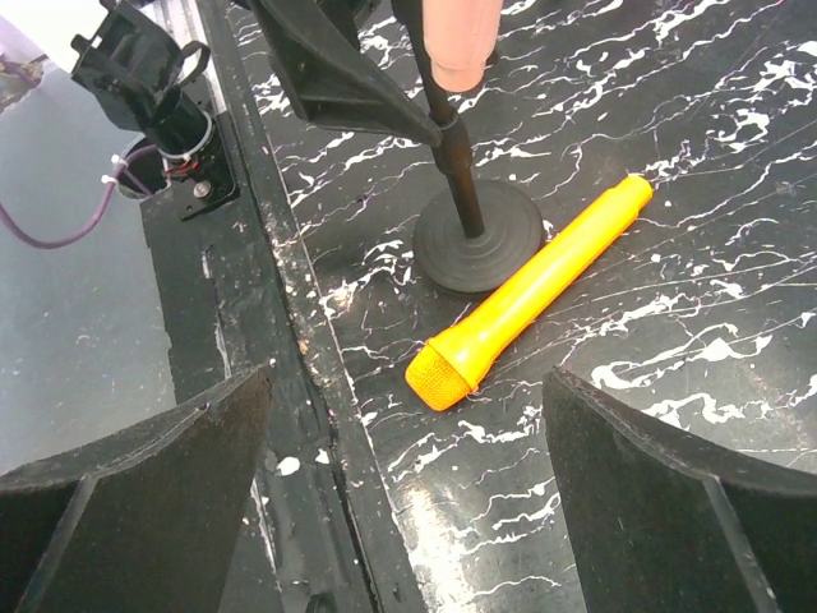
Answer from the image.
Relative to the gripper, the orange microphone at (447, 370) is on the right.
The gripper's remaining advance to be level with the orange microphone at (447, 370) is 0.109 meters.
